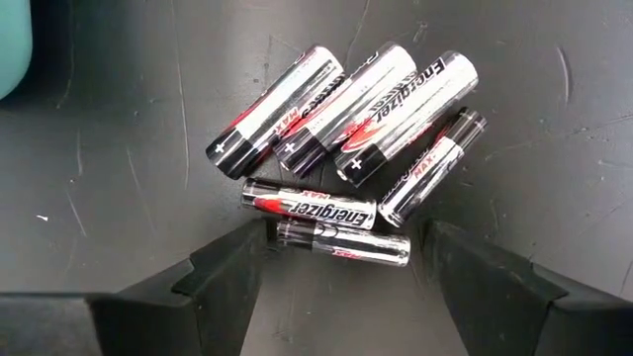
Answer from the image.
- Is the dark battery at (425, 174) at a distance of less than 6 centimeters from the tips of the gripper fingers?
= Yes.
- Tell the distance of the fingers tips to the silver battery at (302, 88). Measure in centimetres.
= 5.1
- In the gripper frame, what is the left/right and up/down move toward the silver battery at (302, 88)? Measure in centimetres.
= 1.6 to the left; 4.8 up
